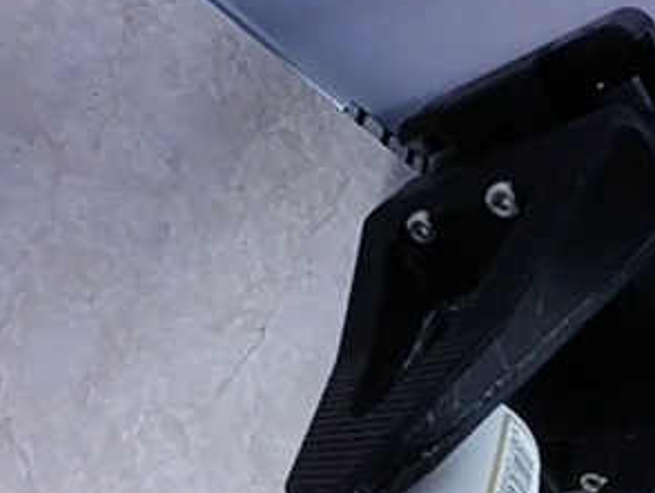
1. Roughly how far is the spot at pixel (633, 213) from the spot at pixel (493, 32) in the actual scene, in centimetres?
58.2
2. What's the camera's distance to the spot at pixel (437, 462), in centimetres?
10.4
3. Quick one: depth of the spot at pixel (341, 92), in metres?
0.740
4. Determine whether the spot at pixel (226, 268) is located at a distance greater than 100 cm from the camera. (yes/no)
No.
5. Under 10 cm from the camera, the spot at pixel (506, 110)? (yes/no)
No.
